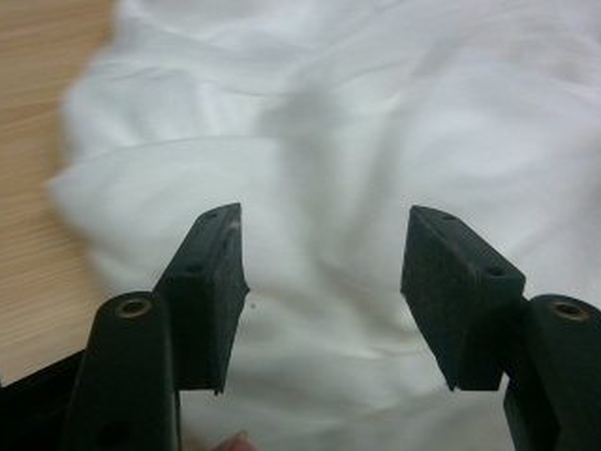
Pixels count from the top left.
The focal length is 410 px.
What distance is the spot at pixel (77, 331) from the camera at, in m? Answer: 0.153 m from the camera.
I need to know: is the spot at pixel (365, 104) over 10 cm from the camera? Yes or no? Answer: yes
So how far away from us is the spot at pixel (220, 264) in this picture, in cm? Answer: That's 8.1 cm.
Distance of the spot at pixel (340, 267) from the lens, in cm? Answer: Roughly 17.7 cm from the viewpoint.
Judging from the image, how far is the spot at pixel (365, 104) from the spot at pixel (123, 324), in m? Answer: I'd say 0.207 m.
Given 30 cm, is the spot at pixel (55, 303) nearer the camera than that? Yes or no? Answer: yes
